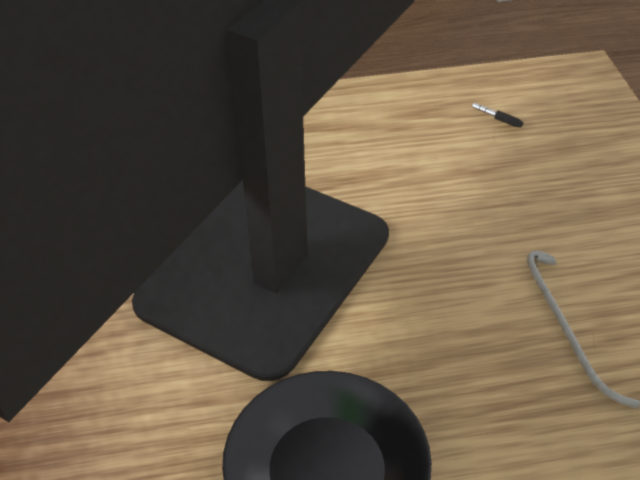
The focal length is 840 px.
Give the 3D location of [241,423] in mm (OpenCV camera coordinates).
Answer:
(-62, 146, 667)

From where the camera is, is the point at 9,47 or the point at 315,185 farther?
the point at 315,185

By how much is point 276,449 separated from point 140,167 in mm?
256

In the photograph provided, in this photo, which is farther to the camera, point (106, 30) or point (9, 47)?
point (106, 30)

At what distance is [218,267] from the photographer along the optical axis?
2.595 feet

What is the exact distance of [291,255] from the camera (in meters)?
0.766

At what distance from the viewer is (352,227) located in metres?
0.825

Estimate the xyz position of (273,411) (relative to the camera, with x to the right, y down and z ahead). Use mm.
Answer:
(-38, 139, 681)

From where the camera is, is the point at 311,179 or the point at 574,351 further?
the point at 311,179

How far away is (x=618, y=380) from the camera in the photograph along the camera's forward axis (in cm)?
71.3

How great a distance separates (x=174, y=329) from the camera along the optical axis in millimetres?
742

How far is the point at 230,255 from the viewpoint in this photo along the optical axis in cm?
80.1

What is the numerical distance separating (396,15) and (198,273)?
1.060 ft

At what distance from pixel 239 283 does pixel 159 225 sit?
0.615 feet

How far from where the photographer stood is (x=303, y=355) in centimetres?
73.0

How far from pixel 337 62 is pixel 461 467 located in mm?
366

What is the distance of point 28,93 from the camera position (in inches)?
17.36
